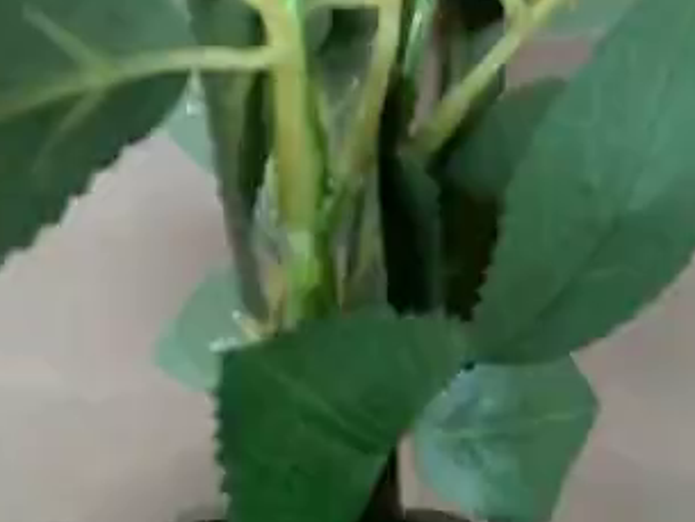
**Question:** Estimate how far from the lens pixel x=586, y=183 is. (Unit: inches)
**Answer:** Depth: 3.7 in.

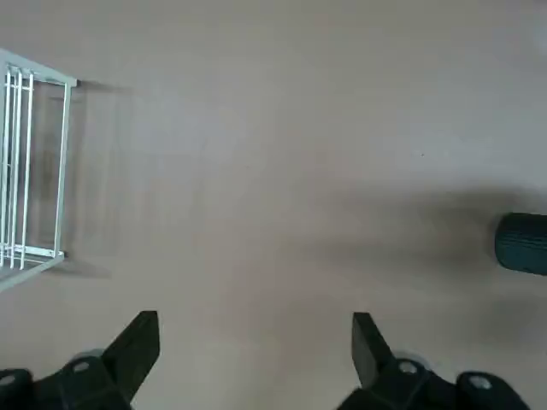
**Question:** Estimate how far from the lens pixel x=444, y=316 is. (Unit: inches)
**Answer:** Depth: 23.9 in.

